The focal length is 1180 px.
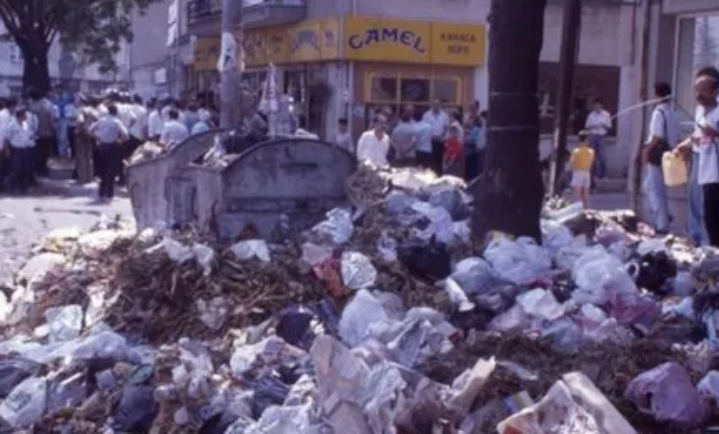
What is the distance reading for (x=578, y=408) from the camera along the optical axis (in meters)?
5.55

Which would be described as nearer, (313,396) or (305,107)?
(313,396)

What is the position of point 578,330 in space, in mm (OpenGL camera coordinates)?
(1375, -711, -7396)

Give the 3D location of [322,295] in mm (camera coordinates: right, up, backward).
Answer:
(-268, -561, -8463)

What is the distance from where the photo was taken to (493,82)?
30.8ft

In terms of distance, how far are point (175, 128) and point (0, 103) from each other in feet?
16.7

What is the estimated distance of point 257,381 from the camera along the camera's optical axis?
6819mm

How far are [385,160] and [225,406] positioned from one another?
12687mm

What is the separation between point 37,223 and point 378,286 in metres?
10.4

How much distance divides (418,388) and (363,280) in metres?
2.90

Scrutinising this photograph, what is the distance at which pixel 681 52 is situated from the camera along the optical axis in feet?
52.3

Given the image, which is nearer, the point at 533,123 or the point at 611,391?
the point at 611,391

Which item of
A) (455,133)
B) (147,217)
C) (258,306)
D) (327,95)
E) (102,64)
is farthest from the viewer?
(102,64)

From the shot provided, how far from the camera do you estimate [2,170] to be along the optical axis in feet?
74.5

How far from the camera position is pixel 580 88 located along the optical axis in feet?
96.7

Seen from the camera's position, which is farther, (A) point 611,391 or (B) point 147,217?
(B) point 147,217

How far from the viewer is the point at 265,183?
10.5m

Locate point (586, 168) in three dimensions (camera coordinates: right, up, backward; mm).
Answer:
(3170, 672, -16515)

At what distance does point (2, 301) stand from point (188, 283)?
2.52 metres

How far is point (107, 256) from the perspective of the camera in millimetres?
10298

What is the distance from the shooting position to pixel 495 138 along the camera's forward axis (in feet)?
31.0

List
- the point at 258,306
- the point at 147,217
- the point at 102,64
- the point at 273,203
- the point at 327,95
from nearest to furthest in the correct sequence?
the point at 258,306
the point at 273,203
the point at 147,217
the point at 327,95
the point at 102,64

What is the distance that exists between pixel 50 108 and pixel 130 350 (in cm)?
1809
